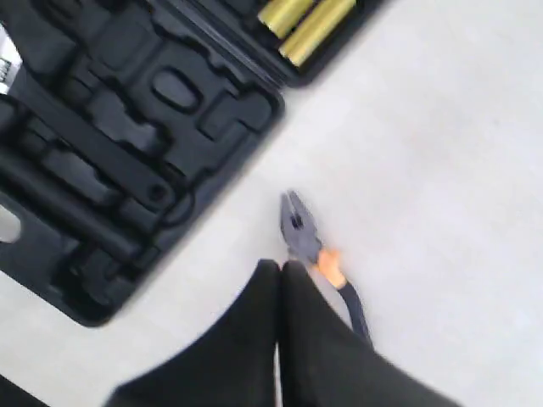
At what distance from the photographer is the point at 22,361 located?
1.080ft

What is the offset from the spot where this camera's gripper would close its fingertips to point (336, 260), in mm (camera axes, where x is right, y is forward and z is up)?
(48, 194, -22)

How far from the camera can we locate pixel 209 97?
30.6 cm

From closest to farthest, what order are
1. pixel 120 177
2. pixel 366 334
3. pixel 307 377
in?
pixel 307 377
pixel 120 177
pixel 366 334

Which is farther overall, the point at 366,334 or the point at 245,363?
the point at 366,334

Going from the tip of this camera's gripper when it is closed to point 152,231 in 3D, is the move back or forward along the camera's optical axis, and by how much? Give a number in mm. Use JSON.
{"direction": "forward", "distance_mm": 187}

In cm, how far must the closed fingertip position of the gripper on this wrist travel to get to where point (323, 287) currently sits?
22.0

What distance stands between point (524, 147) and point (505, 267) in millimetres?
97

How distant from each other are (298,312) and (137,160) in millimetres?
230

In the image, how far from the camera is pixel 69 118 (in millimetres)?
284

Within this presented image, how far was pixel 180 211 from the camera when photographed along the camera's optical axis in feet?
0.991

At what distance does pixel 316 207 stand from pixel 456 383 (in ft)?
0.624

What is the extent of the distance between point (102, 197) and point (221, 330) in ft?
0.801

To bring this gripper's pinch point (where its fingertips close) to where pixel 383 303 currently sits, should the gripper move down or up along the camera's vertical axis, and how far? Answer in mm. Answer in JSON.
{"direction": "down", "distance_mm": 61}

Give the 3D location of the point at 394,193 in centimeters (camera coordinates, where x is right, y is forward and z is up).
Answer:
(9.7, 32.9, -0.5)

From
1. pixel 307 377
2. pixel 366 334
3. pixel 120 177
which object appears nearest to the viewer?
pixel 307 377

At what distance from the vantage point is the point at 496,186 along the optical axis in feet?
1.091

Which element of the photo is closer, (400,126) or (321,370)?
(321,370)

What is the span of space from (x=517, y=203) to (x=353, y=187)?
5.19 inches

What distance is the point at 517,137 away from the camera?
32.9cm

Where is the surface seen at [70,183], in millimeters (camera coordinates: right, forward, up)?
(-138, 291, 2)

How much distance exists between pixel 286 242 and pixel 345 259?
0.054 m

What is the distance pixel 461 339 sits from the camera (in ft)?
1.134

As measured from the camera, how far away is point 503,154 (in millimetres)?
330

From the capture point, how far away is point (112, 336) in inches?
13.00

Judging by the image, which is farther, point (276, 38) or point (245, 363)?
point (276, 38)

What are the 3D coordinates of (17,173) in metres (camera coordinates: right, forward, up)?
(-0.172, 0.286, 0.009)
